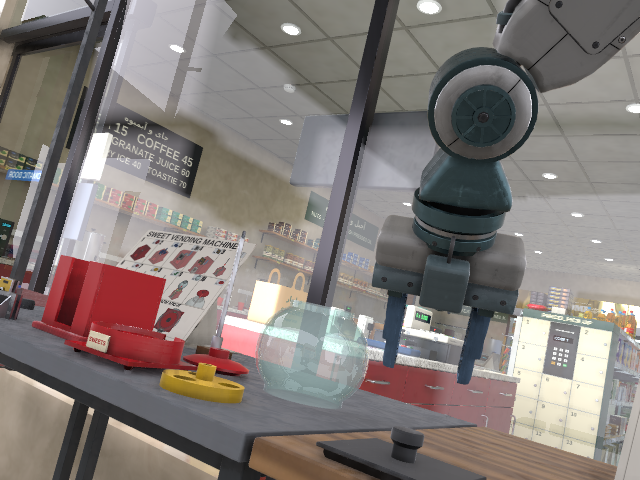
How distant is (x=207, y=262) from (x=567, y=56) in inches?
44.69

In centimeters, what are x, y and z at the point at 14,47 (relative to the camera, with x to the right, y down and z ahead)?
(-190.0, -119.7, 351.8)

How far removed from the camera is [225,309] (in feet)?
3.66

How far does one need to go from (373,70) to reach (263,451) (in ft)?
4.53

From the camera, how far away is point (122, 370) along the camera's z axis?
28.53 inches

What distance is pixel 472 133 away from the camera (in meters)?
0.37

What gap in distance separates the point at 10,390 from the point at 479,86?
2.47 metres

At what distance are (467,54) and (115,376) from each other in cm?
53.0

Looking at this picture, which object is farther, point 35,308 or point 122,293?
point 35,308

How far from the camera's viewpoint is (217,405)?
63.4 cm

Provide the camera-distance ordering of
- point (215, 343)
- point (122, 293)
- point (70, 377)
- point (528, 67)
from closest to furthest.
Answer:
point (528, 67)
point (70, 377)
point (122, 293)
point (215, 343)

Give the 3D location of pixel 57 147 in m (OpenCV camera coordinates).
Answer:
(-1.024, -0.361, 2.207)

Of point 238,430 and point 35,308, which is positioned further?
point 35,308

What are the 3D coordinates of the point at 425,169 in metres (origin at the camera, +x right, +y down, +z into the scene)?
(0.082, -0.055, 0.440)

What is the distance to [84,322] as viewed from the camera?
891mm

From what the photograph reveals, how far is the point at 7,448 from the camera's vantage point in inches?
86.94

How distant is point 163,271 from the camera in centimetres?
143.4

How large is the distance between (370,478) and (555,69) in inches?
13.40

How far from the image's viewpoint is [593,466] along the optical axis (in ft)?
2.74

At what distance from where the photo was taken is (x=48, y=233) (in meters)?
2.49

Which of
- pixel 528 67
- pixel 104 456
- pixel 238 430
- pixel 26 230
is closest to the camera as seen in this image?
pixel 528 67

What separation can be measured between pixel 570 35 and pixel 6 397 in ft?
8.33
